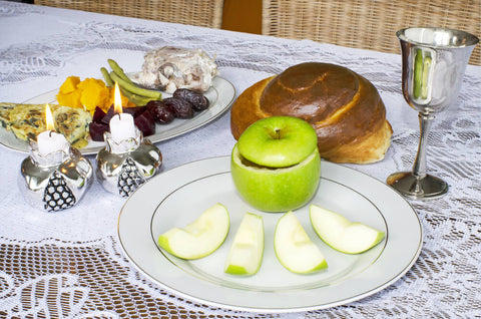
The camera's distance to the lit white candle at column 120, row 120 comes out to 75 centimeters.
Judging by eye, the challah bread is 81 centimeters from the camera.
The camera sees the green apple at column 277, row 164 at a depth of 72 centimeters.
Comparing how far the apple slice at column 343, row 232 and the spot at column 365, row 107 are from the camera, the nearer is the apple slice at column 343, row 232.
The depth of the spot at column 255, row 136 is 73 centimeters.
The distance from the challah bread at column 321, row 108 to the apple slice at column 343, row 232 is 18 centimeters.
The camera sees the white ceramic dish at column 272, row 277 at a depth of 64 centimeters.
